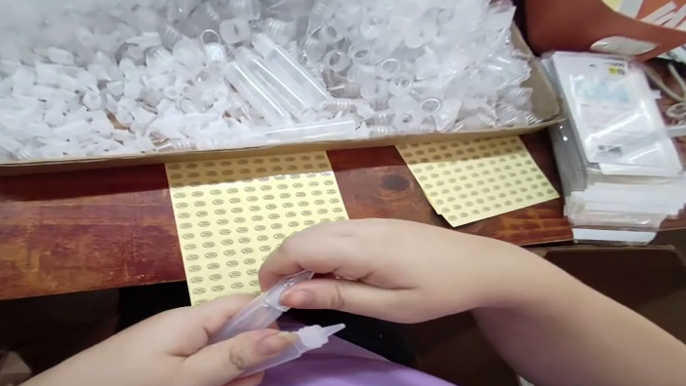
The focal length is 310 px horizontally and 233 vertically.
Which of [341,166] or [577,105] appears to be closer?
[341,166]

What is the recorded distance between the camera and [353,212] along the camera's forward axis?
0.816 ft

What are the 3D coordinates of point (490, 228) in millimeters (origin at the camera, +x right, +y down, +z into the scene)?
(118, 42, 291)

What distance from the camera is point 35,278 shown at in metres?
0.146

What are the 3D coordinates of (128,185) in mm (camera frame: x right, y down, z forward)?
(-149, -9, 196)

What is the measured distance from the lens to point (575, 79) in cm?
36.2

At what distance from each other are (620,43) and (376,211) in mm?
330

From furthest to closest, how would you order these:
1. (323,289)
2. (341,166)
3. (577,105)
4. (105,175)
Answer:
(577,105), (341,166), (105,175), (323,289)

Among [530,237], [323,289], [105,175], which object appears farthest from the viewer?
[530,237]

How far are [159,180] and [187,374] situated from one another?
16.4cm

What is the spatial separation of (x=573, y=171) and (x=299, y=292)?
0.295 meters

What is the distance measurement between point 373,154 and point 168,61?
0.578ft

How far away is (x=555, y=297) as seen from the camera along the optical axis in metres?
0.168

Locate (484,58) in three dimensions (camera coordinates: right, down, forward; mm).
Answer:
(111, -144, 323)

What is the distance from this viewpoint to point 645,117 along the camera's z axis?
365 mm

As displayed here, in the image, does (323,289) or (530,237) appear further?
(530,237)

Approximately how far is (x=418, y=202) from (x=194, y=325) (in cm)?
21.0

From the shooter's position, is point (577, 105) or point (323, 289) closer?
point (323, 289)

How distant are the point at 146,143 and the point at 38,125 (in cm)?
6.3

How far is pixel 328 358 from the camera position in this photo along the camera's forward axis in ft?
0.659

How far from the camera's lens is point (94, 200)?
0.594 ft

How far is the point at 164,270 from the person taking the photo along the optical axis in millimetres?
176

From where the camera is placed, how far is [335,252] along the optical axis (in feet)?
0.440
